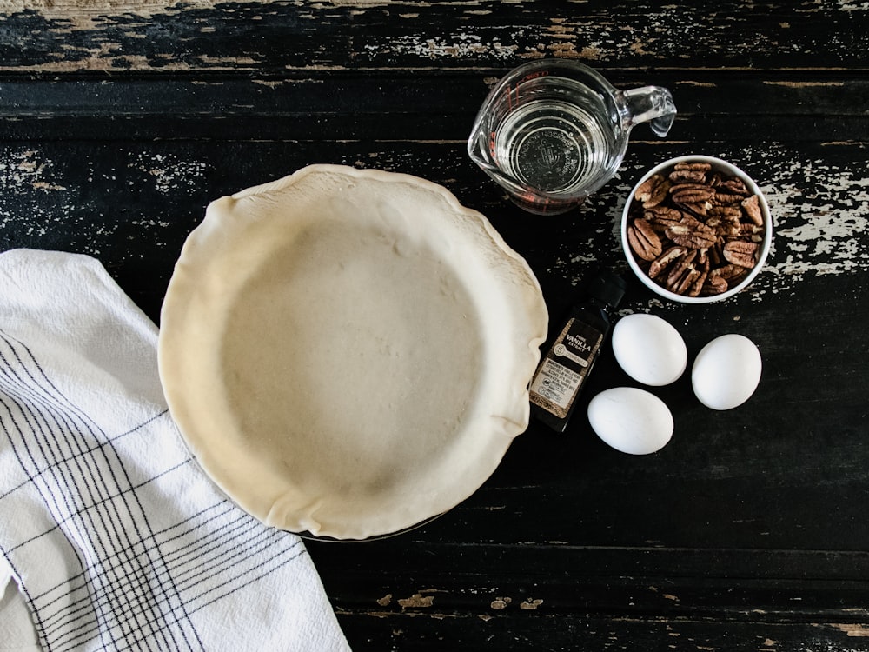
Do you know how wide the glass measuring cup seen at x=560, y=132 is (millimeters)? It's about 93 millimeters across.
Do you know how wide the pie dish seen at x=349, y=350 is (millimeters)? It's about 231 millimeters across.
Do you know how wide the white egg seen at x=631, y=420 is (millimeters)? It's about 40 millimeters across.
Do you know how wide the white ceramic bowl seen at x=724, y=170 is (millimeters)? It's about 93 millimeters across.
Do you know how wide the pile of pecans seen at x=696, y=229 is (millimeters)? It's about 85 millimeters across.
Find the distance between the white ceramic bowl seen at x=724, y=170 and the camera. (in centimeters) Approximately 65.2 centimeters.
